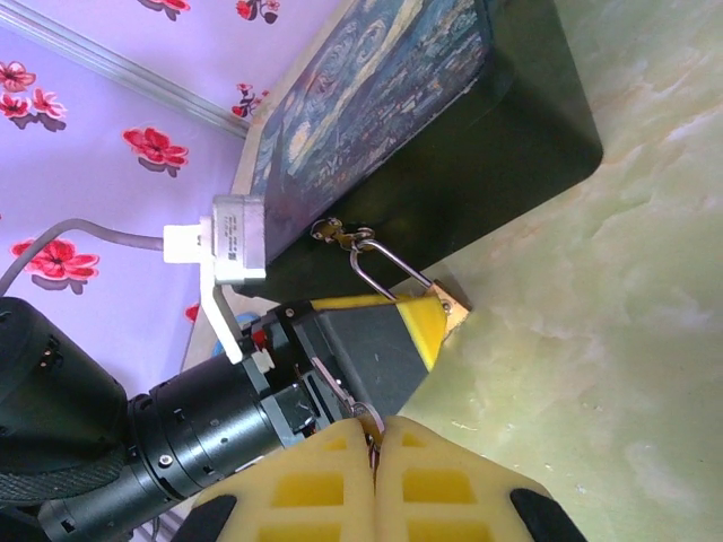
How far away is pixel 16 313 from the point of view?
0.534 feet

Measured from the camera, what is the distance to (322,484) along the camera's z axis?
2.83 inches

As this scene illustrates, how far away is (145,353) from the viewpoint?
75.1 cm

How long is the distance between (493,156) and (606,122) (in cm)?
6.4

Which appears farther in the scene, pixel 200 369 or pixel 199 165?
pixel 199 165

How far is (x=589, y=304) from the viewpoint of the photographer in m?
0.190

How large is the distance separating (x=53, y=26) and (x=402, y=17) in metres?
0.824

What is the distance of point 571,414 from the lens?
0.181m

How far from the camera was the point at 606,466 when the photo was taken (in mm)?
164

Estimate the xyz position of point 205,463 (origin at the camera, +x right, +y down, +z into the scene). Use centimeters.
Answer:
(-7.3, 8.7, 19.9)

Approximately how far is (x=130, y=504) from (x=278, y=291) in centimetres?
15.8

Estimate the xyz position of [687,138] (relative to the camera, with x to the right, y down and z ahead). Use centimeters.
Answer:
(13.2, -5.5, 17.7)

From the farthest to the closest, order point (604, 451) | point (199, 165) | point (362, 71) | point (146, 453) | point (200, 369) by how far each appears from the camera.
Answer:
point (199, 165)
point (362, 71)
point (200, 369)
point (146, 453)
point (604, 451)

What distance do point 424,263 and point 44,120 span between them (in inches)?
30.78

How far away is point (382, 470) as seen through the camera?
7.0 centimetres

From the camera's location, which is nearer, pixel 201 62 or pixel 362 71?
pixel 362 71

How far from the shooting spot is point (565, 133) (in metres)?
0.191
